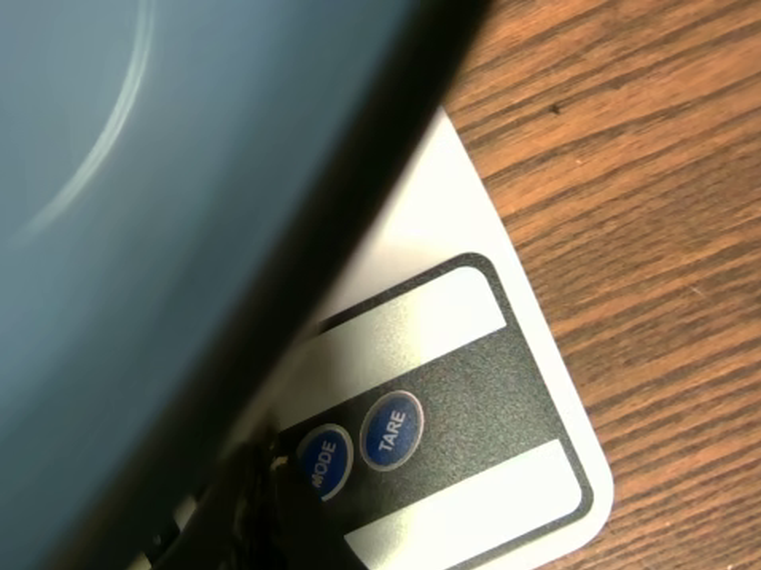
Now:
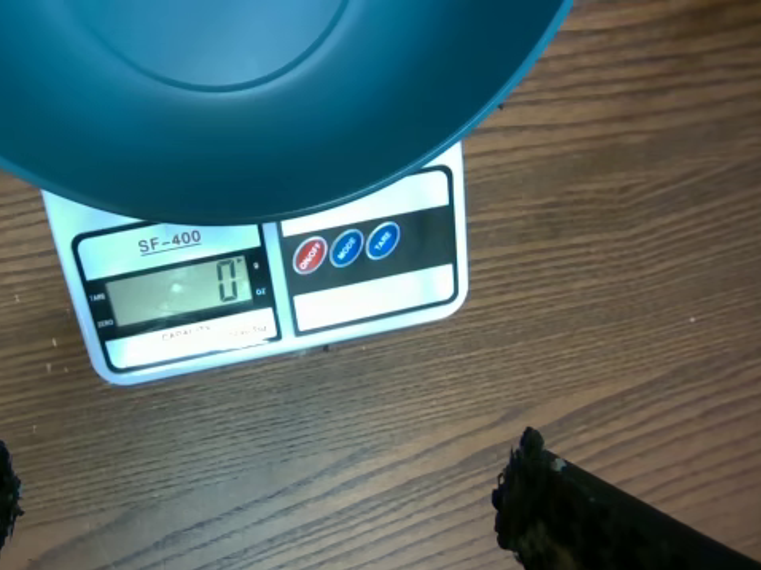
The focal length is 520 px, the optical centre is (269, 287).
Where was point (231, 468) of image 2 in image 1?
out of view
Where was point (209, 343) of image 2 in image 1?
out of view
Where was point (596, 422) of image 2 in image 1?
out of view
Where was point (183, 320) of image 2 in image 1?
out of view
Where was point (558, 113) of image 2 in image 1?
[675, 84]
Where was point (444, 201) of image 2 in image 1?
[497, 321]
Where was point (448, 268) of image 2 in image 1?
[555, 449]
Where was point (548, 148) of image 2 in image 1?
[681, 152]
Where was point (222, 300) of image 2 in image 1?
out of view
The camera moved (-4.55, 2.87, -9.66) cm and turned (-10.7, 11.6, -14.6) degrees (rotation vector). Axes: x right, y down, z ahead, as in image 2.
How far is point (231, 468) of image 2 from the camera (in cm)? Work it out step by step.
Same point in image 1: out of view, so can't triangulate
Depth ≈ 22.9 cm
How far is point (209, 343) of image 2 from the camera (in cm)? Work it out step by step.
Same point in image 1: out of view, so can't triangulate
Depth ≈ 20.2 cm
